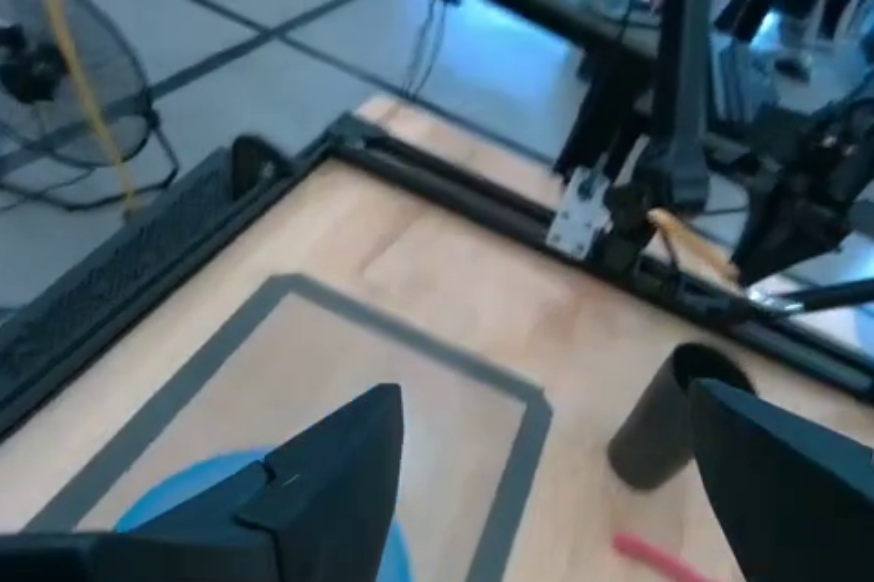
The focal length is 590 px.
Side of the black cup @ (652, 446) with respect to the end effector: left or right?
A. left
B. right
B. right
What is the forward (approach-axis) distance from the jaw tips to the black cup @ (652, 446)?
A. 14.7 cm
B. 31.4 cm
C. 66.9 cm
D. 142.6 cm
B. 31.4 cm
